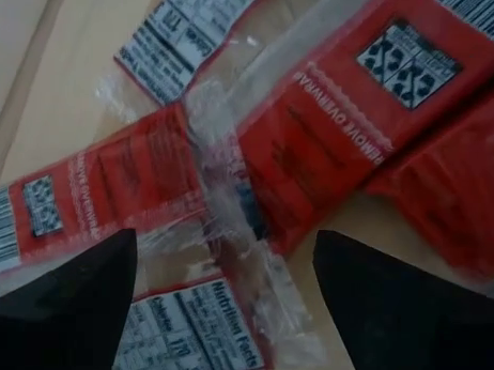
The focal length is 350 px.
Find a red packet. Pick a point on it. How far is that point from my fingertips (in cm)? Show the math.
Where the fingertips would meet: at (230, 246), depth ≈ 11.0 cm
Red packet: at (429, 41), depth ≈ 9.5 cm
Forward = object depth - fingertip depth = 9.5 - 11.0 = -1.5 cm
Right of the fingertips ≈ 5.4 cm
Down from the fingertips ≈ -5.9 cm
Total distance = √(forward² + right² + down²) = √((-1.5)² + 5.4² + (-5.9)²) = 8.1 cm
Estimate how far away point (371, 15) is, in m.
0.100
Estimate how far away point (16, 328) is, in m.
0.046
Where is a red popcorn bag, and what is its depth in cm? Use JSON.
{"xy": [460, 185], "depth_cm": 9.3}
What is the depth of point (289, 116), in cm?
10.7
